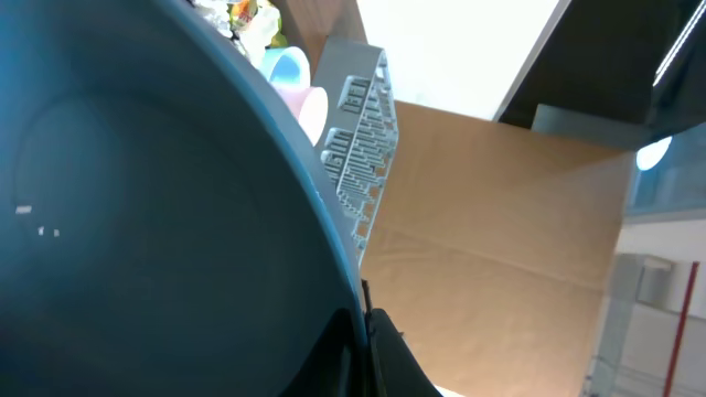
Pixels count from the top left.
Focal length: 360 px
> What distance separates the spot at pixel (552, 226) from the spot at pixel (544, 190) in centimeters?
11.0
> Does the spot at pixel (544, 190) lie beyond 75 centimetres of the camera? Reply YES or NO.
YES
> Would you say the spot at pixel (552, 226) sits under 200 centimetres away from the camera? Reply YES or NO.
YES
